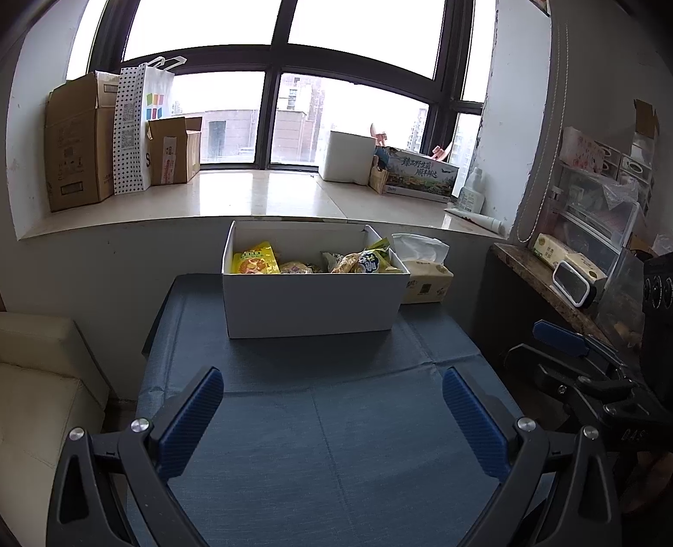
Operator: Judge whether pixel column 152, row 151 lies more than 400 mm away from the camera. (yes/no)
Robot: yes
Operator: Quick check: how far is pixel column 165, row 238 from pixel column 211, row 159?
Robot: 59.7 cm
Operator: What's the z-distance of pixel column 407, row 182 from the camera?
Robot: 87.9 cm
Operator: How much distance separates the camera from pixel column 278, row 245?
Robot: 54.9 cm
